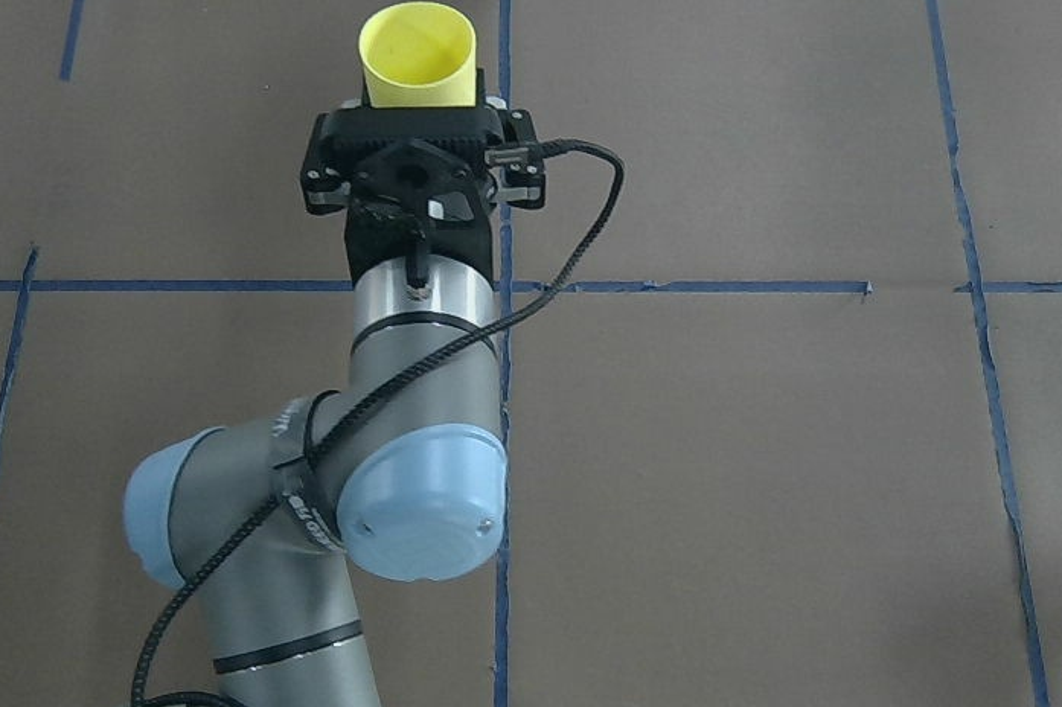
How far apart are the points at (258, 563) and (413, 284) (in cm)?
15.4
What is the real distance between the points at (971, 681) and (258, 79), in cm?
78.5
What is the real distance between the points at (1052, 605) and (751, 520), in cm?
23.1
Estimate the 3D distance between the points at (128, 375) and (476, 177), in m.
0.472
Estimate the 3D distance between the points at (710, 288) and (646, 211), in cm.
9.1
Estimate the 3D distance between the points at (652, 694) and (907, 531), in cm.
23.7
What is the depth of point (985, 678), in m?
0.788
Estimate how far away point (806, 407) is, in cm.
86.2
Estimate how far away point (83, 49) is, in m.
0.973
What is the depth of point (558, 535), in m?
0.823
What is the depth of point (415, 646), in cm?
79.1
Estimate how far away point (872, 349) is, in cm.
88.3
